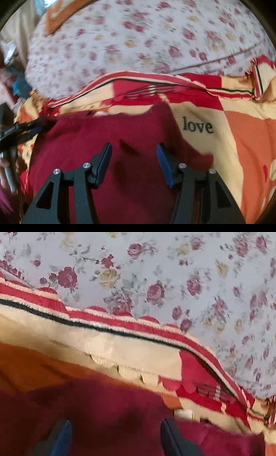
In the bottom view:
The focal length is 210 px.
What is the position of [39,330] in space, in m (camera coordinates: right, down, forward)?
(-0.103, -0.017, 0.201)

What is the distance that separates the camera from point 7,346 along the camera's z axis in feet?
0.551

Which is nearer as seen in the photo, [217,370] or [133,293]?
[133,293]

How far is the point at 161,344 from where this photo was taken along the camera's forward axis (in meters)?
0.290

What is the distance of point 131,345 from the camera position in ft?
0.864

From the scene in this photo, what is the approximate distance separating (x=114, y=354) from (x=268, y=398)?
484 mm

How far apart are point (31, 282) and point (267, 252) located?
1.220ft

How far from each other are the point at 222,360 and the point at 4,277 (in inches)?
13.99

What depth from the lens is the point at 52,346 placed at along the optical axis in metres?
0.204

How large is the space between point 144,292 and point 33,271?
0.448ft

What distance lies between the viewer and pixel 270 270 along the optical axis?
0.309 meters

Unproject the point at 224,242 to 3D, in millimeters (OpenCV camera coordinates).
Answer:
(130, -152, 261)

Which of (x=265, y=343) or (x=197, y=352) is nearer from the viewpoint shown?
(x=197, y=352)

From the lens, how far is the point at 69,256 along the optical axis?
20.9cm

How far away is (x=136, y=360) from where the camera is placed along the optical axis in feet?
0.869

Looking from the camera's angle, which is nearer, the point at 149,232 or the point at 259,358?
the point at 149,232

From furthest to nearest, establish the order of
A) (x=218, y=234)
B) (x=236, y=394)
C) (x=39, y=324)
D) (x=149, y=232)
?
(x=236, y=394), (x=218, y=234), (x=149, y=232), (x=39, y=324)

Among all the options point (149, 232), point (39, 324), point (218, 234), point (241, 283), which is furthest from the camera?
point (241, 283)

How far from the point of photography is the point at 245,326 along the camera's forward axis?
33.8cm

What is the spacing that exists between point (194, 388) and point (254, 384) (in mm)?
217

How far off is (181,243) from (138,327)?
126 mm

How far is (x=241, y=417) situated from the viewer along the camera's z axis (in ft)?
1.258

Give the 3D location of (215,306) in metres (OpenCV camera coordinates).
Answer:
(0.119, -0.059, 0.298)
